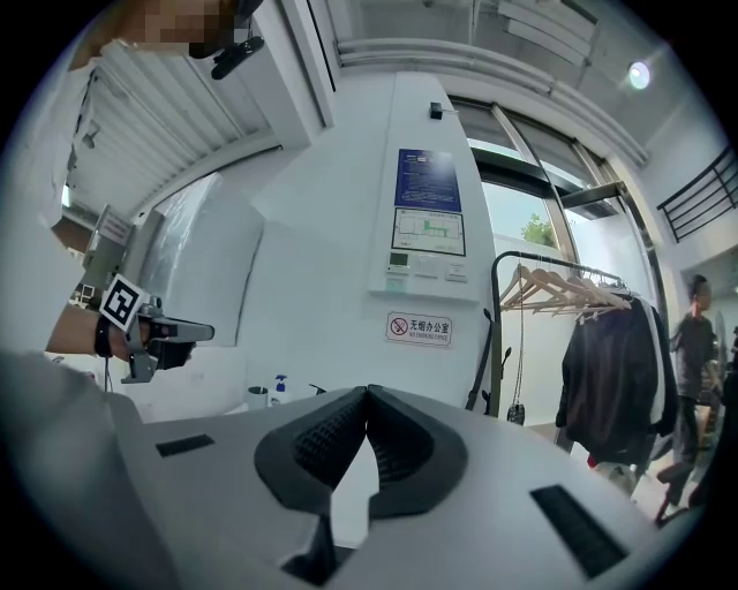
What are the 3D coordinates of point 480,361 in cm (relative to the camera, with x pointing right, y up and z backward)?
(41.1, -23.3, -55.9)

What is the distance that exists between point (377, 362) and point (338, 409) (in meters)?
0.588

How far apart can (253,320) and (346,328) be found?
455 millimetres

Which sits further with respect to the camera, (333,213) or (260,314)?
(333,213)

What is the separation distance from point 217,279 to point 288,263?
32.1 centimetres

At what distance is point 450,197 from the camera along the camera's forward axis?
706 mm

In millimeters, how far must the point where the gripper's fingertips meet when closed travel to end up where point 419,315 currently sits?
581

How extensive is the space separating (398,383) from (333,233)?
694mm

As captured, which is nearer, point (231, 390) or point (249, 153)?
point (231, 390)

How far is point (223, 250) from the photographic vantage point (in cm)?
59.4

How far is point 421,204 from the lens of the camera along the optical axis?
71.1 centimetres

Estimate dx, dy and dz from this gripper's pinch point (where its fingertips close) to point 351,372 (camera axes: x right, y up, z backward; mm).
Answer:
(-61, -232, -526)

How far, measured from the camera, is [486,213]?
67.6 centimetres

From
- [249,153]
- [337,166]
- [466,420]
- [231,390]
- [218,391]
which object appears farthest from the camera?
[249,153]

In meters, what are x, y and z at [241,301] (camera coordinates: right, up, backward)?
(-0.617, -0.014, -0.734)

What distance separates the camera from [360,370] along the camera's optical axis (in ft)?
2.070

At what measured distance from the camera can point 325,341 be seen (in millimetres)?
668

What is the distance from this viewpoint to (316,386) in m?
0.591

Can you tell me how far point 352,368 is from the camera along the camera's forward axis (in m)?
0.636

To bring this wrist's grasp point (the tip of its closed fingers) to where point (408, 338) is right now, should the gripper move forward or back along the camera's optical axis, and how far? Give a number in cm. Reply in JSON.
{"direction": "forward", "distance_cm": 53.2}

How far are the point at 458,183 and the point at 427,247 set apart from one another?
0.432 metres

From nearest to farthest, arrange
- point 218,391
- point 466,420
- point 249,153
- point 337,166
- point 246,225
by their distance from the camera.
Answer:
point 466,420, point 218,391, point 246,225, point 337,166, point 249,153

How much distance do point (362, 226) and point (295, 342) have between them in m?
0.588

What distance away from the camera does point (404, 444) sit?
0.067 m

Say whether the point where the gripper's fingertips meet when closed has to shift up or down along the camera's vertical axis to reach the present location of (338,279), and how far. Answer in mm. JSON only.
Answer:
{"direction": "up", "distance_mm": 132}

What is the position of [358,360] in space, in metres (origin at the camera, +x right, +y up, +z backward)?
(-0.042, -0.236, -0.641)

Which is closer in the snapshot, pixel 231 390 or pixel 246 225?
pixel 231 390
